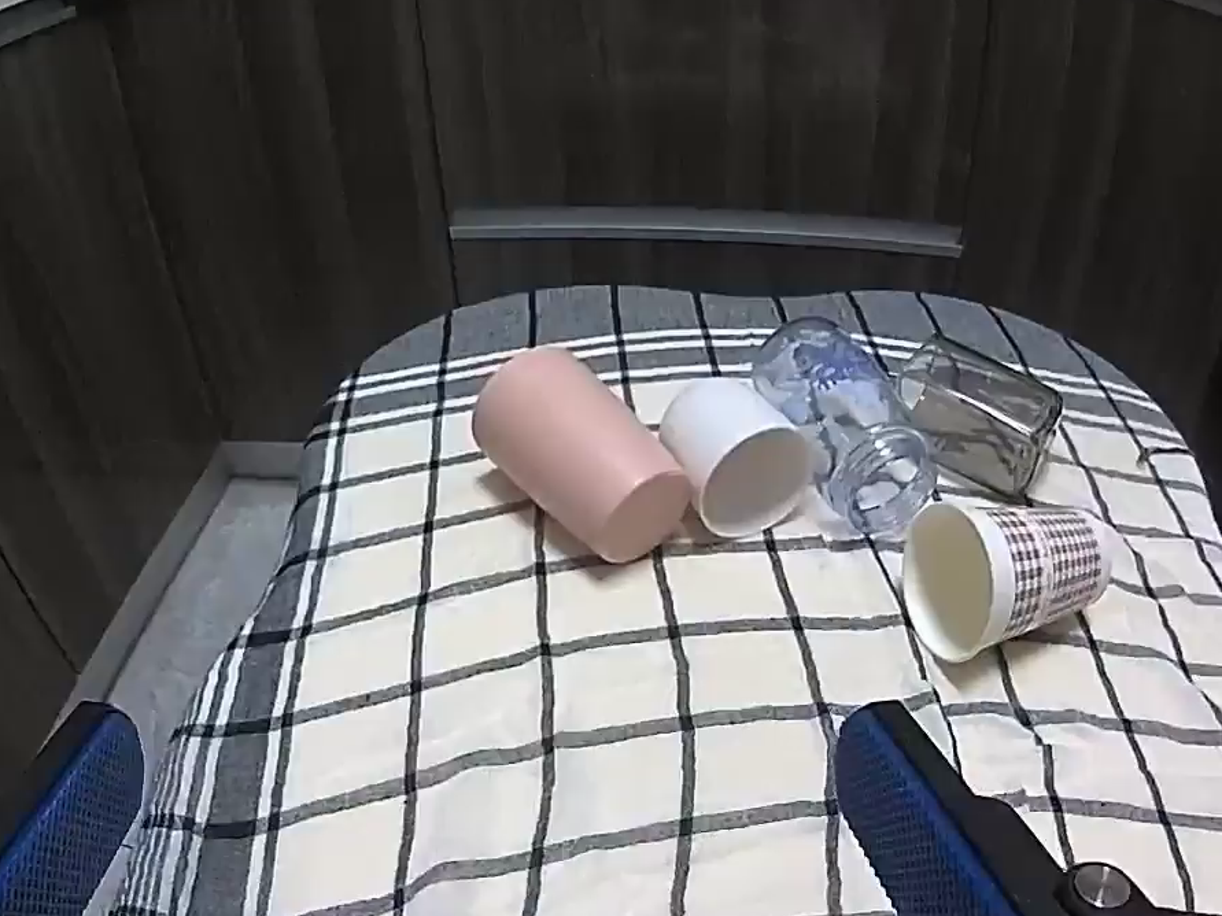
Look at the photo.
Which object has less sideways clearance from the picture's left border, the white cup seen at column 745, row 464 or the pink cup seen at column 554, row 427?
the pink cup
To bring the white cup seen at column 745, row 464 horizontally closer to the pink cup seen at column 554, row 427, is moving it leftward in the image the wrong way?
no
